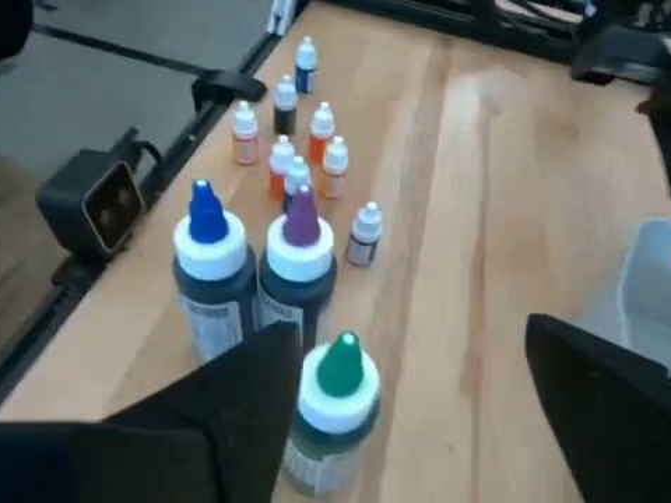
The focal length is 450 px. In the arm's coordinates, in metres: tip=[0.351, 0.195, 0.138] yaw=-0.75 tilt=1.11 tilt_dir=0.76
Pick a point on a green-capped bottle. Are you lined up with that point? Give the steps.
Green-capped bottle: pixel (337, 405)
Where the gripper would land if lowered vertically: (378, 435)
Error right in the image: about -0.015 m
Error up in the image: about 0.002 m
Image right, in the arm's axes = (cos(yaw), sin(yaw)) = (cos(-0.75), sin(-0.75)) = (0.732, -0.682)
Image up, in the arm's axes = (-sin(yaw), cos(yaw)) = (0.682, 0.732)
Move = error right * image right + error up * image up = -0.015 * (0.732, -0.682) + 0.002 * (0.682, 0.732) = (-0.010, 0.012) m
Goal = tip + move = (0.351, 0.195) + (-0.010, 0.012) = (0.341, 0.207) m
Length of the move = sqrt((-0.010)^2 + 0.012^2) = 0.016 m
Lined up (within 0.02 m)? 0.016 < 0.02, so yes
